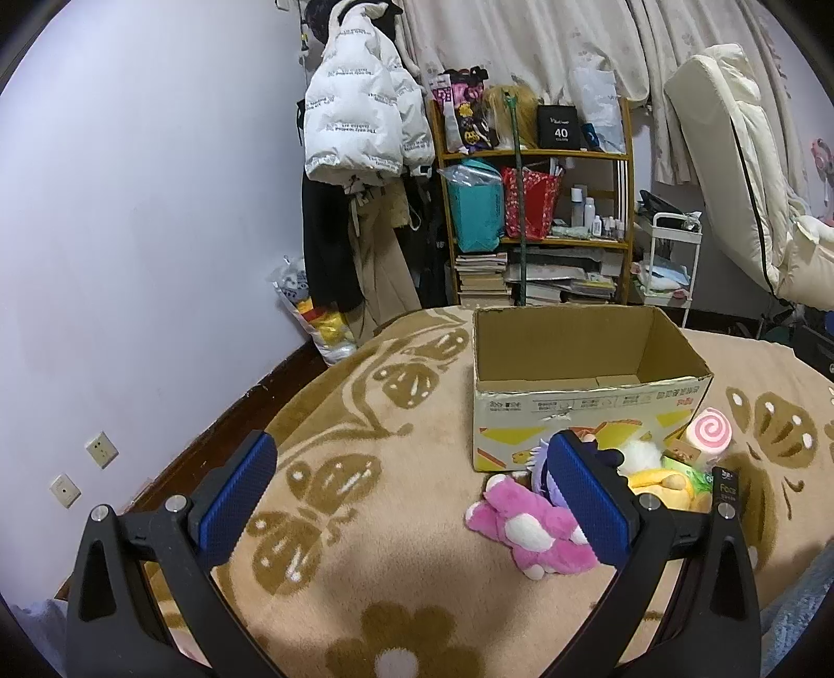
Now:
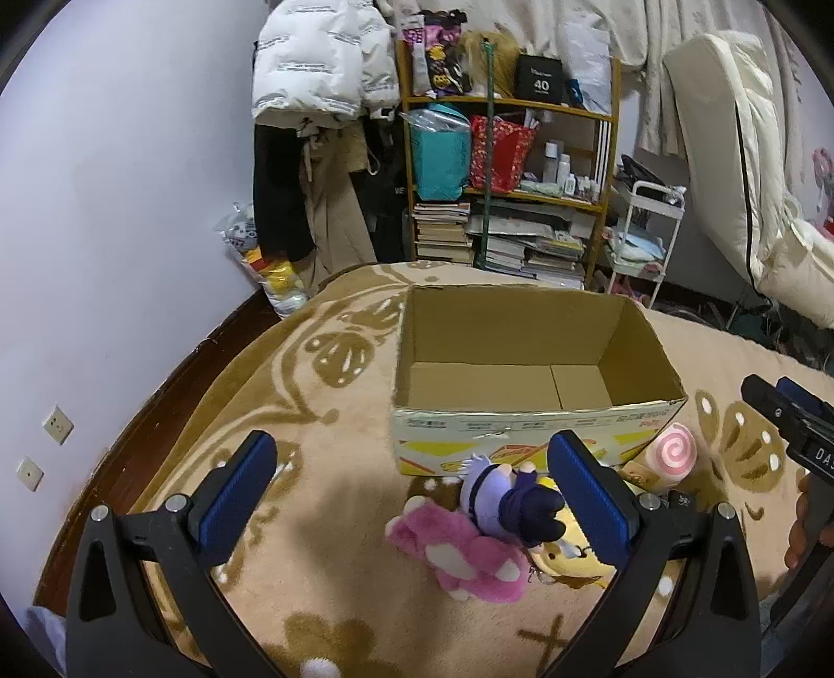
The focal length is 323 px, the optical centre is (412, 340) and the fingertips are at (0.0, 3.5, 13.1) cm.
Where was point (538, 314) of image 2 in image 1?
[582, 329]
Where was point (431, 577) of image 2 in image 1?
[509, 557]
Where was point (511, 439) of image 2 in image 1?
[572, 421]
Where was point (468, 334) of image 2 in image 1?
[524, 351]
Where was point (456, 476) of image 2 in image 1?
[524, 469]
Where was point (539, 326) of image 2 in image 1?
[583, 340]
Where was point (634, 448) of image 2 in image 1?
[676, 431]
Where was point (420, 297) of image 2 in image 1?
[483, 318]
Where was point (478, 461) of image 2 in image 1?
[545, 446]
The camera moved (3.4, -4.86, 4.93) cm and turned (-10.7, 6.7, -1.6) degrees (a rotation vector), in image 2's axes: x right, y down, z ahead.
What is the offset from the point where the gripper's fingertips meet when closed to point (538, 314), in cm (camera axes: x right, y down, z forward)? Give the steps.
Match in image 1: (582, 329)
Lens distortion: large, but it has little effect on this depth
Without the rotation = (582, 329) rotated by (10.7, -6.7, 1.6) degrees = (540, 274)
Shift in y = 274 - 314 = -40 px
Pixels from centre = 274 - 340 = -66 px
Depth = (focal length * move down - pixels from centre * move ahead) / shift = (323 * (-4.86) - (-66) * 4.93) / (-40) = (-1569.78 - (-325.38)) / (-40) = -1244.4 / (-40) = 31.1 cm
Right of the camera ≈ 12.8 cm
Down from the camera ≈ -2.7 cm
Offset = (right, down, depth) - fingertips = (12.8, -2.7, 31.1) - (0.0, 3.5, 13.1) = (12.8, -6.2, 18.0) cm
Between the fingers? no
